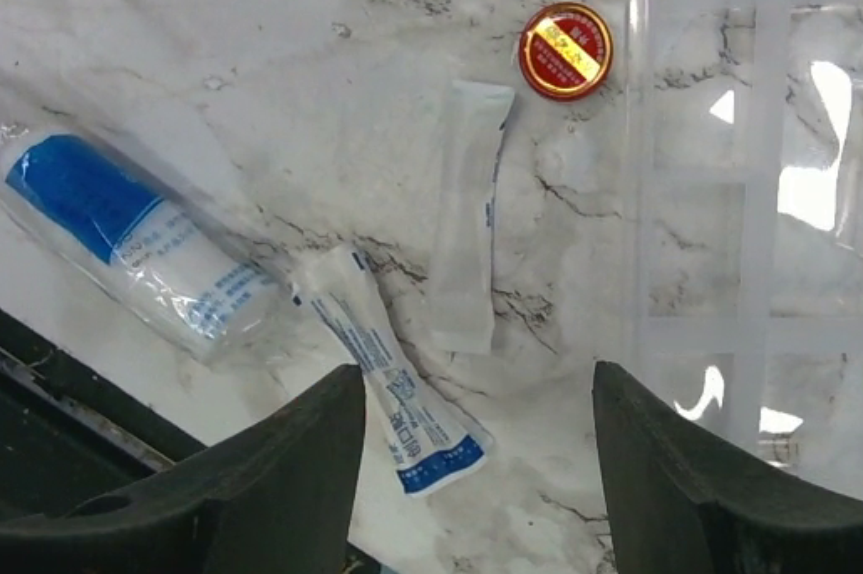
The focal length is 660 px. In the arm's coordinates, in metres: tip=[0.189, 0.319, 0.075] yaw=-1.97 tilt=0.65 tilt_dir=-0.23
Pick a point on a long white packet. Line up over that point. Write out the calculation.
Long white packet: pixel (459, 268)
Where the gripper would land: (509, 308)
Gap right in the image ≈ -0.015 m
Gap up in the image ≈ 0.013 m
Image right, in the arm's axes = (cos(yaw), sin(yaw)) = (cos(-1.97), sin(-1.97)) = (-0.389, -0.921)
Image up, in the arm's axes = (-sin(yaw), cos(yaw)) = (0.921, -0.389)
Move = gap right * image right + gap up * image up = -0.015 * (-0.389, -0.921) + 0.013 * (0.921, -0.389) = (0.018, 0.009) m
Target = tip + move = (0.189, 0.319) + (0.018, 0.009) = (0.207, 0.328) m
Length of the move = sqrt(0.018^2 + 0.009^2) = 0.02012 m
Lined up already (within 0.02 m)? 0.02012 >= 0.02, so no
